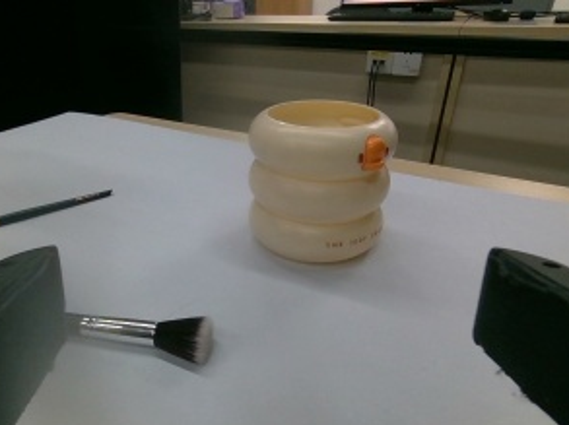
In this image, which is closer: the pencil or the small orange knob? the small orange knob
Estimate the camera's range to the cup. about 27.4cm
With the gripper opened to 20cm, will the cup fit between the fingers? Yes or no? yes
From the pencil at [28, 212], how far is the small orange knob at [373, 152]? about 29.8cm
